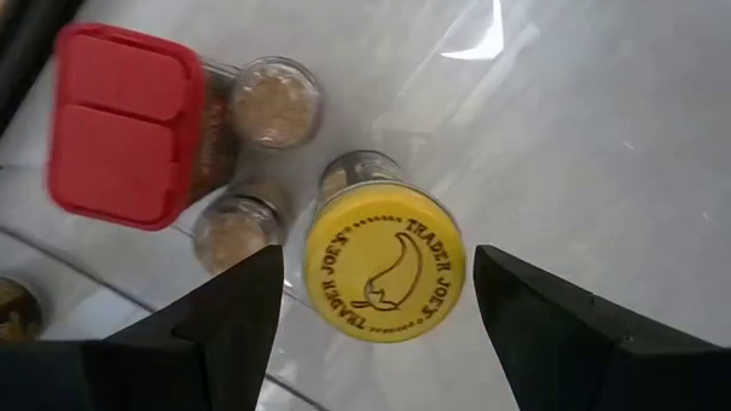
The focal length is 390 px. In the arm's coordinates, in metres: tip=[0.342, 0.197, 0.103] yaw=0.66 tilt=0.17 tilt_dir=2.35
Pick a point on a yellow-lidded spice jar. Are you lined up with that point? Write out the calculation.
Yellow-lidded spice jar: at (379, 266)
Going straight down, the gripper lands at: (382, 262)
Offset right in the image ~ -0.001 m
Offset up in the image ~ -0.002 m
Image right, in the arm's axes = (cos(yaw), sin(yaw)) = (cos(0.66), sin(0.66)) = (0.790, 0.613)
Image up, in the arm's axes = (-sin(yaw), cos(yaw)) = (-0.613, 0.790)
Move = offset right * image right + offset up * image up = -0.001 * (0.790, 0.613) + (-0.002) * (-0.613, 0.790) = (0.000, -0.002) m
Goal = tip + move = (0.342, 0.197) + (0.000, -0.002) = (0.342, 0.195) m
Length of the move = sqrt(0.000**2 + (-0.002)**2) = 0.002 m
Lined up (within 0.02 m)? 0.002 < 0.02, so yes
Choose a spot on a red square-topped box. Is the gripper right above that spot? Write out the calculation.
Red square-topped box: at (121, 120)
Going straight down, the gripper lands at: (382, 262)
Offset right in the image ~ -0.085 m
Offset up in the image ~ 0.041 m
Image right, in the arm's axes = (cos(yaw), sin(yaw)) = (cos(0.66), sin(0.66)) = (0.790, 0.613)
Image up, in the arm's axes = (-sin(yaw), cos(yaw)) = (-0.613, 0.790)
Move = offset right * image right + offset up * image up = -0.085 * (0.790, 0.613) + 0.041 * (-0.613, 0.790) = (-0.092, -0.020) m
Goal = tip + move = (0.342, 0.197) + (-0.092, -0.020) = (0.250, 0.177) m
Length of the move = sqrt((-0.092)**2 + (-0.020)**2) = 0.094 m
Lined up (within 0.02 m)? 0.094 >= 0.02, so no
